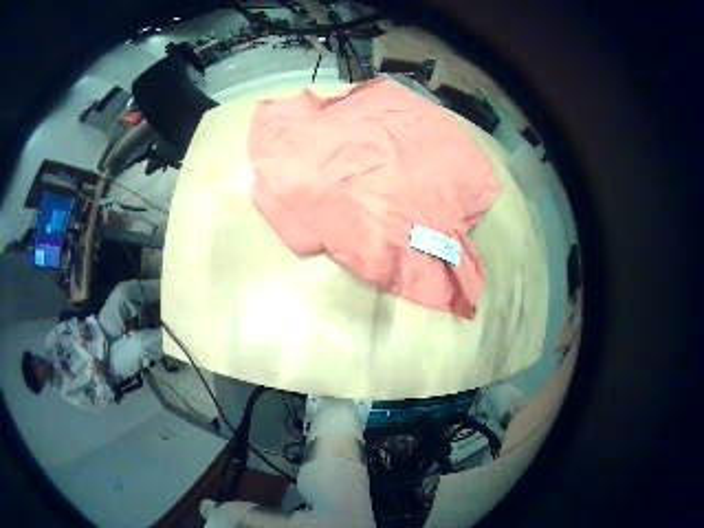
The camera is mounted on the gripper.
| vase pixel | no vase in this image |
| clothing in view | yes |
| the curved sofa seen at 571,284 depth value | not in frame |
